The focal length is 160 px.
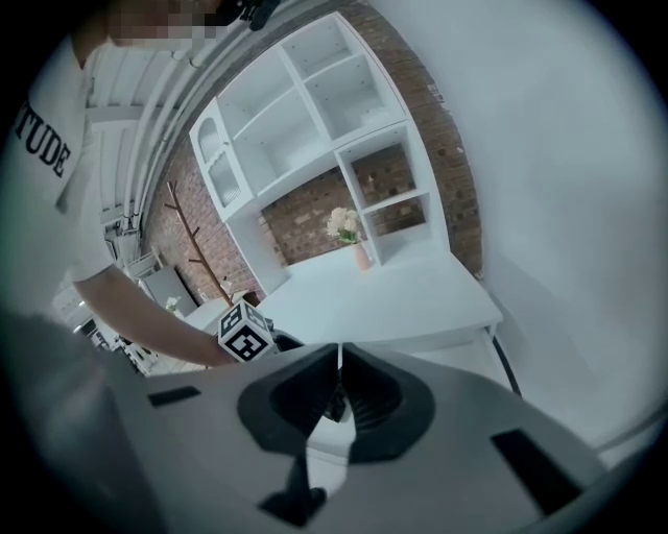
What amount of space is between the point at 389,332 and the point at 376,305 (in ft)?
0.399

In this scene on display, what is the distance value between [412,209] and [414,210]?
13 millimetres

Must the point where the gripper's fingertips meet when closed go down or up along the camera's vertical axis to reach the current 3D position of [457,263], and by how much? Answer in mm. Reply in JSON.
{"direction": "up", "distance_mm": 62}

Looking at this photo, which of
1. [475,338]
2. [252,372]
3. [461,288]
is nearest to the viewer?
[252,372]

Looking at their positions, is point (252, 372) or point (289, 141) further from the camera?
point (289, 141)

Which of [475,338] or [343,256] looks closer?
[475,338]

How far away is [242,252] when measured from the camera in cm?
82.5

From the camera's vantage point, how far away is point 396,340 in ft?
1.105

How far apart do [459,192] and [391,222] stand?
0.419m

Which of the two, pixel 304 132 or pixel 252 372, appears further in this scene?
pixel 304 132

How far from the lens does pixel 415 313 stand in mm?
375

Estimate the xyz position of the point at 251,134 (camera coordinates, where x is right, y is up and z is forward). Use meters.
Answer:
(-0.423, 0.635, 0.568)

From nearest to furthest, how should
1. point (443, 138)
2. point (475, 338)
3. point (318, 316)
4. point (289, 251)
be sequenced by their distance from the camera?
point (475, 338), point (318, 316), point (443, 138), point (289, 251)

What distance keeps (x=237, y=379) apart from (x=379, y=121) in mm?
673

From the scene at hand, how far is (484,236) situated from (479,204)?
18.4cm

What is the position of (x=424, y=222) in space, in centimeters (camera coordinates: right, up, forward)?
(47.3, 24.0, 79.7)

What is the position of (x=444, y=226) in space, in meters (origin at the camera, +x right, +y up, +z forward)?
(0.391, 0.145, 0.515)

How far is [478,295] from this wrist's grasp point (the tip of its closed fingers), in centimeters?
41.8

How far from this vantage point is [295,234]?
1.037m

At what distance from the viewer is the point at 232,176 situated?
24.50 inches

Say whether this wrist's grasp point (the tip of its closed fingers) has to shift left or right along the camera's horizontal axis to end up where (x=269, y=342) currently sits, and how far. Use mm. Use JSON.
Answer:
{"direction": "left", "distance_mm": 107}

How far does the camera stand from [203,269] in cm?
157.1

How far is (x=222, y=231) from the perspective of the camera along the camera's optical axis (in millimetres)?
1208

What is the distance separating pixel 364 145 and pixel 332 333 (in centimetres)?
66.3

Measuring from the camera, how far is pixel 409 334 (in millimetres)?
329

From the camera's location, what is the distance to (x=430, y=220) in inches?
24.48

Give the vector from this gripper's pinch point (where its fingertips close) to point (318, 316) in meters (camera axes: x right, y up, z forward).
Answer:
(-0.064, -0.127, 0.434)
